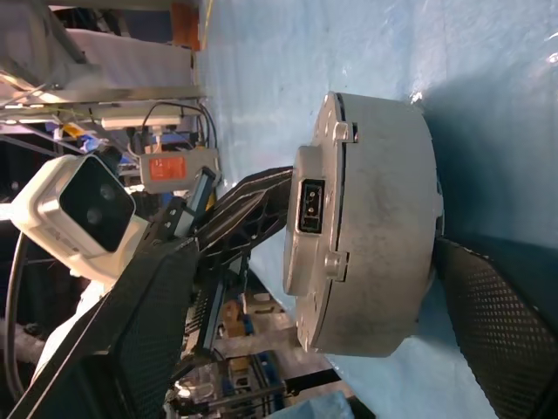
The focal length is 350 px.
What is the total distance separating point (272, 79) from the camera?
316mm

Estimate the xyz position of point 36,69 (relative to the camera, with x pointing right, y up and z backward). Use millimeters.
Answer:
(-504, 298, -723)

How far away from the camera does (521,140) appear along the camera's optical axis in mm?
89

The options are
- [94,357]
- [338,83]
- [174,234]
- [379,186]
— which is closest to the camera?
[94,357]

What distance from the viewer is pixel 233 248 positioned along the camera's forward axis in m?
0.157

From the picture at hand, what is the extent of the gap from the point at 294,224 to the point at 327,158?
0.021 metres

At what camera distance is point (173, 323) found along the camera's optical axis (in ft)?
0.270

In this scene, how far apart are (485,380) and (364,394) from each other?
0.151 metres

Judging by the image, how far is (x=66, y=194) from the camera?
15.7cm

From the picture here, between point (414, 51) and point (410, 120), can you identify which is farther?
point (414, 51)

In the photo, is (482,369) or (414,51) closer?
(482,369)

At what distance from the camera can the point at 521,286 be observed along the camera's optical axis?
0.066 meters

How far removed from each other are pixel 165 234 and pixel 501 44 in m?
0.147

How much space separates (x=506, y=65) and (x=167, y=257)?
100 millimetres

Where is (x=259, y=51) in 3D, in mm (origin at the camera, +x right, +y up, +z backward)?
(-15, 160, -348)

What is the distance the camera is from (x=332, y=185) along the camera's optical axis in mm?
90

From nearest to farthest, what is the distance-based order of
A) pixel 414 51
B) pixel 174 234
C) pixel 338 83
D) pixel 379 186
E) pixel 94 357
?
pixel 94 357, pixel 379 186, pixel 414 51, pixel 174 234, pixel 338 83

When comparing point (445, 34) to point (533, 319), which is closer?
point (533, 319)

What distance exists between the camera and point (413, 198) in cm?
9.0

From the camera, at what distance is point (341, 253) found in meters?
0.089

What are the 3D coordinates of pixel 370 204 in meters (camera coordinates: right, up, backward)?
(0.025, 0.001, -0.089)

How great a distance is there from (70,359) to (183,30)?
0.931 meters

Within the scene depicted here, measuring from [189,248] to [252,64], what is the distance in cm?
33.5
